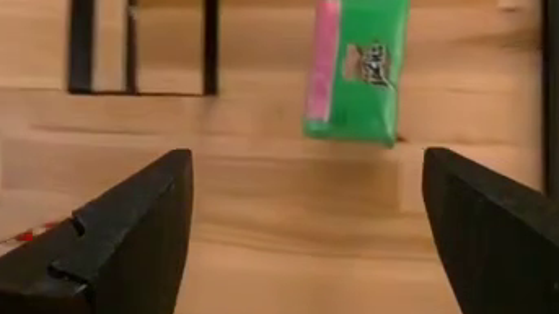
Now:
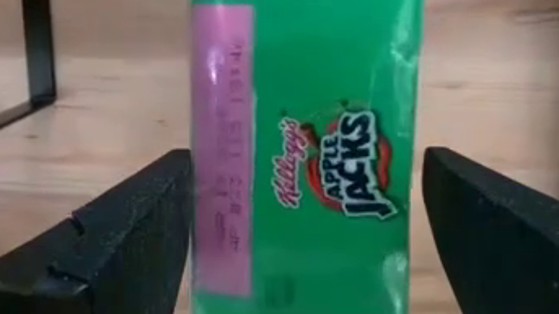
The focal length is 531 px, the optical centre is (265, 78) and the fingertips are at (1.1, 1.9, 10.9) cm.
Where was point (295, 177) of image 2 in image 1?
[351, 68]
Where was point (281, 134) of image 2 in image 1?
[348, 50]
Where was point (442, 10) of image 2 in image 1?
[454, 43]
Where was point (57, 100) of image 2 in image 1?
[218, 95]
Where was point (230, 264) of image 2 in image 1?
[322, 103]
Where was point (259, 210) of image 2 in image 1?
[336, 81]
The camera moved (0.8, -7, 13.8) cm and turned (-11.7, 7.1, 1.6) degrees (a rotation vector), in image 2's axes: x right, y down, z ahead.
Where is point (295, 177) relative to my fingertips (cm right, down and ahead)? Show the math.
Match in image 1: (351, 68)
Lens distortion: small
With the camera's turn undone = (351, 68) rotated by (11.7, -7.1, -1.6) degrees = (284, -43)
Shift in y = -43 − 177 = -220 px
Pixels from centre = -43 − 78 = -121 px
Depth = (focal length × move down − pixels from centre × move ahead) ÷ shift = (531 × (-7) − (-121) × 13.8) ÷ (-220) = (-3717 − (-1669.8)) ÷ (-220) = -2047.2 ÷ (-220) = 9.3 cm
Right of the camera = (x − centre x) × depth ÷ focal length = (295 − 265) × 9.3 ÷ 531 = 0.5 cm
Down from the camera = (y − centre y) × depth ÷ focal length = (177 − 78) × 9.3 ÷ 531 = 1.7 cm
Offset = (right, down, depth) − fingertips = (0.5, 1.7, 9.3) − (1.1, 1.9, 10.9) = (-0.6, -0.2, -1.6) cm
Would the fingertips close on that exact spot? yes
